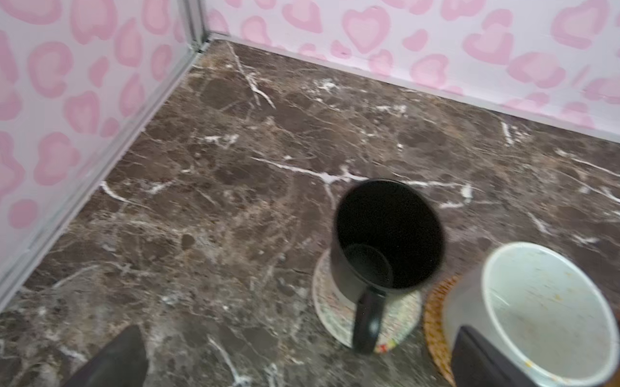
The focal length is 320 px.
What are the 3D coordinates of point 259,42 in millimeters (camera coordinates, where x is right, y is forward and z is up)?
(-90, 554, 254)

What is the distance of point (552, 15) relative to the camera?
1.336 feet

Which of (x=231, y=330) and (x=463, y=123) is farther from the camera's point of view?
(x=463, y=123)

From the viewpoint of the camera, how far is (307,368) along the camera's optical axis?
30.4cm

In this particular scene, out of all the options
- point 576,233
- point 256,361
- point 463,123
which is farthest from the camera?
point 463,123

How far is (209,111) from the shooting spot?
44.7 cm

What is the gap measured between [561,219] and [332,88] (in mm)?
332

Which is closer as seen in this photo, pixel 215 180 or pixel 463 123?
pixel 215 180

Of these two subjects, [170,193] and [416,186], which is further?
[416,186]

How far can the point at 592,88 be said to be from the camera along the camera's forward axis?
0.466 meters

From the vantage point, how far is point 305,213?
1.247 ft

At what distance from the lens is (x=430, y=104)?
0.490 metres

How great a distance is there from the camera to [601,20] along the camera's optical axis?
1.305ft

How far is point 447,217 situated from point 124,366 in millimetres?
374

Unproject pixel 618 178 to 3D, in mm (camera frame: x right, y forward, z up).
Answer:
(405, 443, 21)

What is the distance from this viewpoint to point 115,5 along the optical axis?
0.393m

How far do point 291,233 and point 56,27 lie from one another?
33.5cm

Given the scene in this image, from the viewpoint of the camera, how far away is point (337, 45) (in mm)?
521

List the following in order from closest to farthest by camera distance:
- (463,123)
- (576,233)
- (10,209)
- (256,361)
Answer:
(256,361), (10,209), (576,233), (463,123)

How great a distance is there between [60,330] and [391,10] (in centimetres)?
52.7

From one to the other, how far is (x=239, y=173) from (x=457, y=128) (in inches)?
12.33

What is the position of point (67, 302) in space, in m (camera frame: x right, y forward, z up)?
(-0.232, 0.312, -0.096)

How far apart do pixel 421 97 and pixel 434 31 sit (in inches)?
3.53
